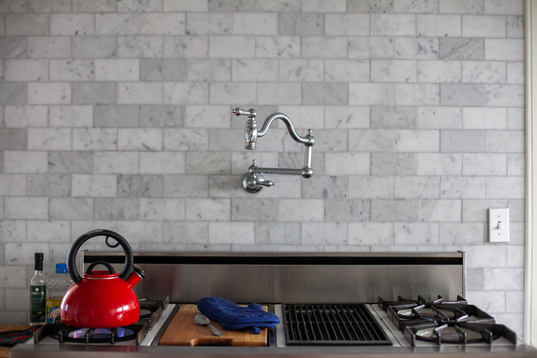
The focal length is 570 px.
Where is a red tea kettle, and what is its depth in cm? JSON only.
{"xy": [101, 288], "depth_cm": 151.3}
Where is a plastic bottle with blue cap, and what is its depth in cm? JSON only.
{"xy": [57, 291], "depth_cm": 189.0}
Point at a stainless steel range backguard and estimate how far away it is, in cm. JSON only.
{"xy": [295, 275], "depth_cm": 185.9}
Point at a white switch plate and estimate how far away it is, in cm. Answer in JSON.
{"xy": [502, 225], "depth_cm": 192.0}
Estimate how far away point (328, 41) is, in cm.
192.4
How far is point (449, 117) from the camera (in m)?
1.930
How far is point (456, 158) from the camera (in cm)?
192.7
